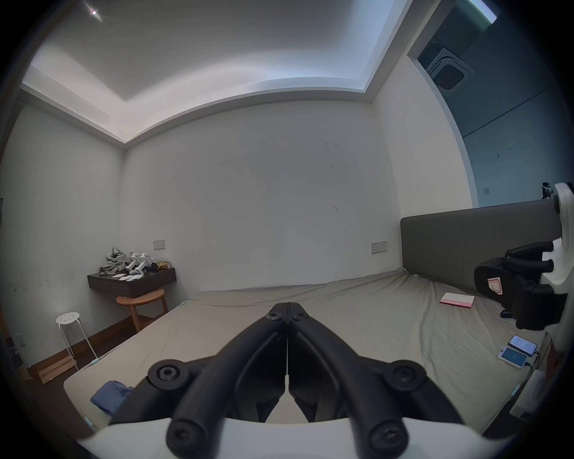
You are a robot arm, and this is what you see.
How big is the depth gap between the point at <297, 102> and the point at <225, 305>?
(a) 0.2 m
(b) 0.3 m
b

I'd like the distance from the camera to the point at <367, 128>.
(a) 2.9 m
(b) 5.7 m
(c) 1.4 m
c

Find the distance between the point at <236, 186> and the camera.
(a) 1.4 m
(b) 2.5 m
a

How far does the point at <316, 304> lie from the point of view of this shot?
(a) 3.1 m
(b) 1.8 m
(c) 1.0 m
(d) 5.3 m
c

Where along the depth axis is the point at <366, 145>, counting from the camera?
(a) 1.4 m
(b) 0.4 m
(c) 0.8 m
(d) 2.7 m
a

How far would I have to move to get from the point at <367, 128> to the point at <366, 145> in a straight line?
0.2 m

